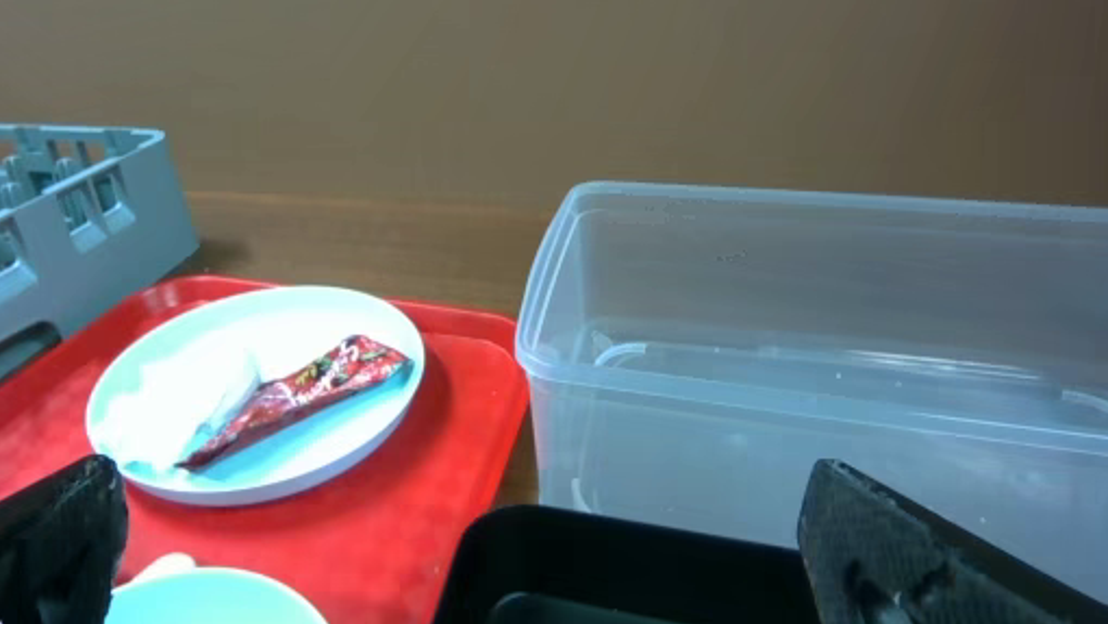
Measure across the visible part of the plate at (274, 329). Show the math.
Real span ≈ 18.1 cm
Edge pixels: (95, 450), (423, 341)
Span in the image = √((423 - 95)² + (450 - 341)²) = 346 px
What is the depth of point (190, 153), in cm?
71.9
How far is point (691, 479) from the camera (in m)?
0.26
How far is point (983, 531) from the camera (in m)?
0.23
